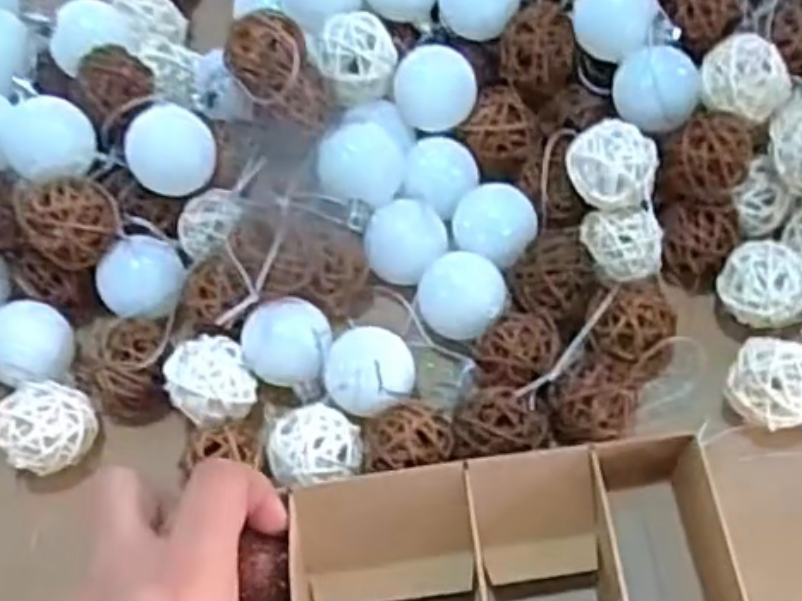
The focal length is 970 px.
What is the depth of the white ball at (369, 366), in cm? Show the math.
Opposite edges: (322, 372), (416, 372)
Physical size ≈ 4.1 cm
Size in the image = 416 − 322 = 94 px
Distance = focal length × physical size / size in the image = 970 × 4.1 / 94 = 42.3 cm
